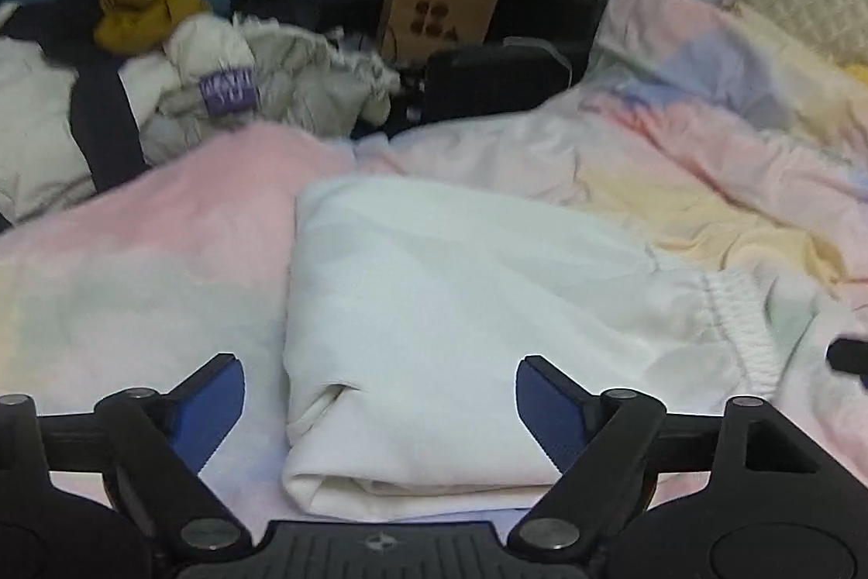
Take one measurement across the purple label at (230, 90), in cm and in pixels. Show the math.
True size: about 10.0 cm
Edge pixels: (202, 96), (255, 86)
Size in pixels = sqrt((255 - 202)^2 + (96 - 86)^2) = 54 px
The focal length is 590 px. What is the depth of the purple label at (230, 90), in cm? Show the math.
Distance from the camera = focal length * true size / size in pixels = 590 * 10.0 / 54 = 109.3 cm
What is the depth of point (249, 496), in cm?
31.4
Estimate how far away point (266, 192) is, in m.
0.54
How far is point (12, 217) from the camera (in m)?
0.84
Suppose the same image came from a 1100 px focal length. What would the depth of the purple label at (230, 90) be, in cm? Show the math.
Distance from the camera = focal length * true size / size in pixels = 1100 * 10.0 / 54 = 203.7 cm
